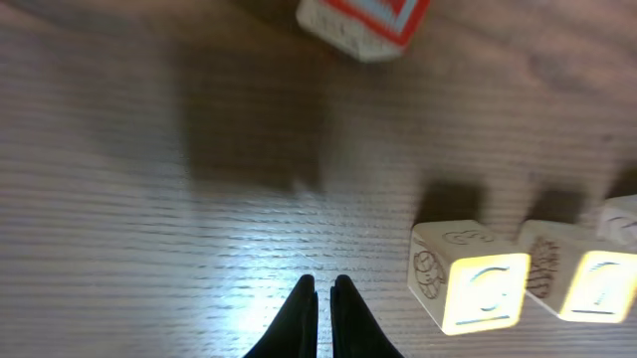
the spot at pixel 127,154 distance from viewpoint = 107 mm.
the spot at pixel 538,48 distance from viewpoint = 124 mm.
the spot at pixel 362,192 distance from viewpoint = 126 mm.
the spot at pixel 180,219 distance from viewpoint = 116 mm.
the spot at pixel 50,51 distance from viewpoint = 96 mm.
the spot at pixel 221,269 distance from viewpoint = 124 mm.
